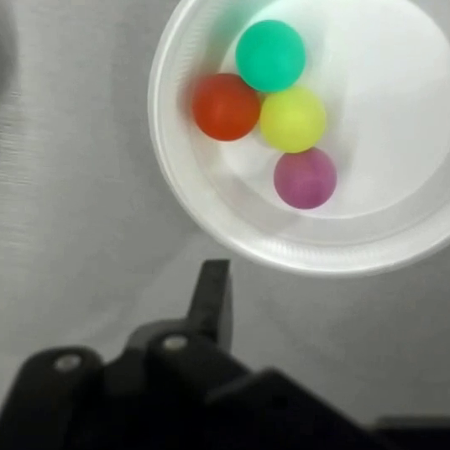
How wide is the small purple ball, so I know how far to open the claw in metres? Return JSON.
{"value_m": 0.04}

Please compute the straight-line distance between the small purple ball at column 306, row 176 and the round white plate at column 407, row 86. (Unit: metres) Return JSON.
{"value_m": 0.08}

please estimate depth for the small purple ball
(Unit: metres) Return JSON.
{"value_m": 0.36}

